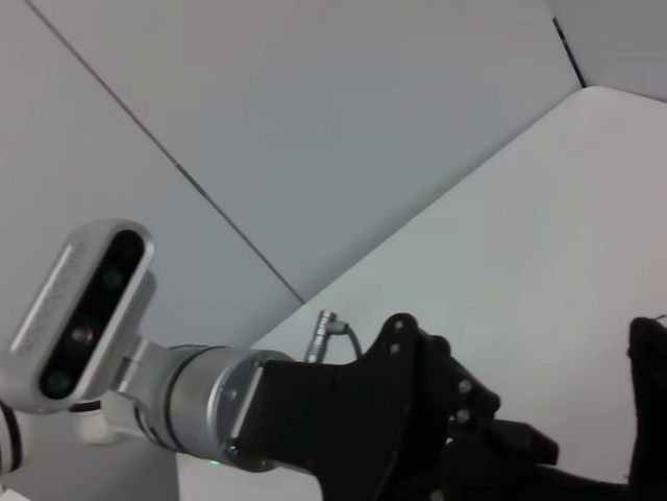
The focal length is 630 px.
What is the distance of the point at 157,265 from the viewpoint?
2.074 ft

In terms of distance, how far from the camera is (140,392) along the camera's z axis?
25.4 cm

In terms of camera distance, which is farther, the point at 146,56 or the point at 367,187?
the point at 367,187

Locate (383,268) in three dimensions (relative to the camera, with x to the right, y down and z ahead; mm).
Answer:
(45, 18, 674)

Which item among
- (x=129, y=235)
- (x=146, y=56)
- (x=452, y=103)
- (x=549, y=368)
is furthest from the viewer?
(x=452, y=103)

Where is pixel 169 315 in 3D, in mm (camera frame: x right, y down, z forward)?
(-178, 66, 660)

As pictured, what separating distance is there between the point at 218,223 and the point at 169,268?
0.067 meters

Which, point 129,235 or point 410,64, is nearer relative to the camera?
point 129,235

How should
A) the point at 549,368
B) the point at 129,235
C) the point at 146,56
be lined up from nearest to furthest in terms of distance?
1. the point at 129,235
2. the point at 549,368
3. the point at 146,56

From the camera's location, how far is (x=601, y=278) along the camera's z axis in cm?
49.6

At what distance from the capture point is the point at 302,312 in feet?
2.305

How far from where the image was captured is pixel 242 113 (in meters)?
0.597

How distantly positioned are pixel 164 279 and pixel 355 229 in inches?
8.25

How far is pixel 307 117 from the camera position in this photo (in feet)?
2.038

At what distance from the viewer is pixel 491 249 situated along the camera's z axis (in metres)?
0.594

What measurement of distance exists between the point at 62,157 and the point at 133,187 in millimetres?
65

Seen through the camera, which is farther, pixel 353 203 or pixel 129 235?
pixel 353 203

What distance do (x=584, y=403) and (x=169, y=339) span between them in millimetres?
423

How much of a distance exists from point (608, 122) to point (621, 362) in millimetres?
295

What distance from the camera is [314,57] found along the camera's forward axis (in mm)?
599

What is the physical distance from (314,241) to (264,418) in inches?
18.37

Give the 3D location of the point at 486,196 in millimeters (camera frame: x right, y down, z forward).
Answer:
(152, -58, 660)

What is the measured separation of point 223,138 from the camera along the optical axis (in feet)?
1.970
